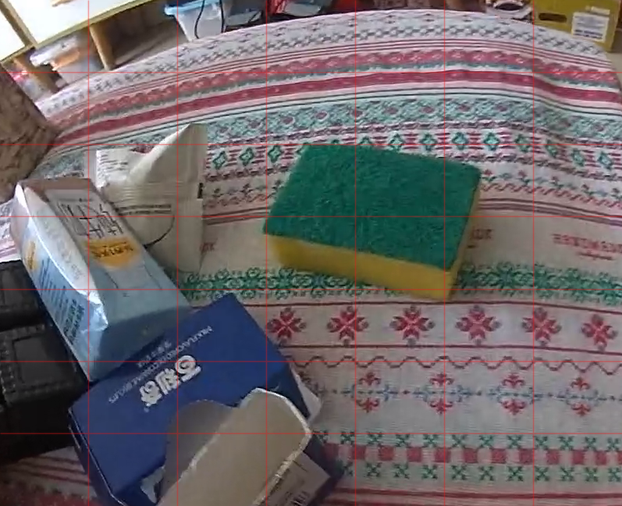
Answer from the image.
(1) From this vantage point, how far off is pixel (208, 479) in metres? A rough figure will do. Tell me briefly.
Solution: Roughly 0.13 meters.
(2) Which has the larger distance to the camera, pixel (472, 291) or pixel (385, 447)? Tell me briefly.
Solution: I think pixel (472, 291).
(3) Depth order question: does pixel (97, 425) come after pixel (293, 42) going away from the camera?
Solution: No.
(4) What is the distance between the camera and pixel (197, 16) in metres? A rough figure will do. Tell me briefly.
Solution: 1.04 meters or so.
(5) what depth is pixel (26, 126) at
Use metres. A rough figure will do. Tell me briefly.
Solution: About 0.36 meters.
